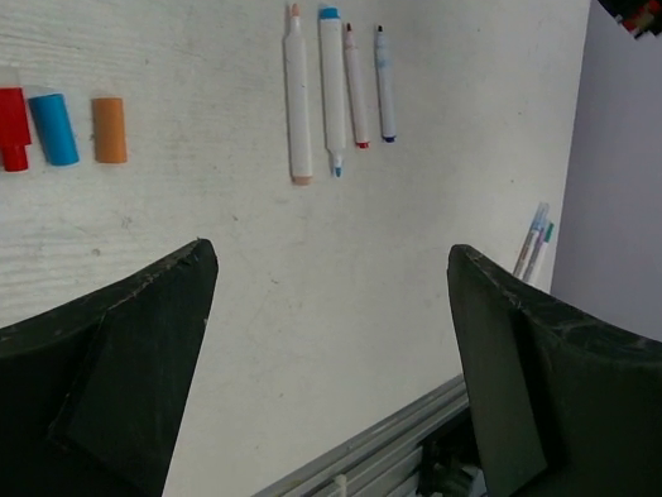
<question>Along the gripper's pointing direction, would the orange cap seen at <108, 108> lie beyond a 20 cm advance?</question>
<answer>no</answer>
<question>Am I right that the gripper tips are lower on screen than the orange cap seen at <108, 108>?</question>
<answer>Yes.</answer>
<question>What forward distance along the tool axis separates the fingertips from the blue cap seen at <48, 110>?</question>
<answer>Roughly 7.7 cm.</answer>
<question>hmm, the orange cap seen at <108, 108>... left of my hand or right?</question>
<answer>Left for the orange cap seen at <108, 108>.</answer>
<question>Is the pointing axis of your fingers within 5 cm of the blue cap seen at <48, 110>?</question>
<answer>no</answer>
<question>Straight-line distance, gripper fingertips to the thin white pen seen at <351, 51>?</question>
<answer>I estimate 22.8 cm.</answer>
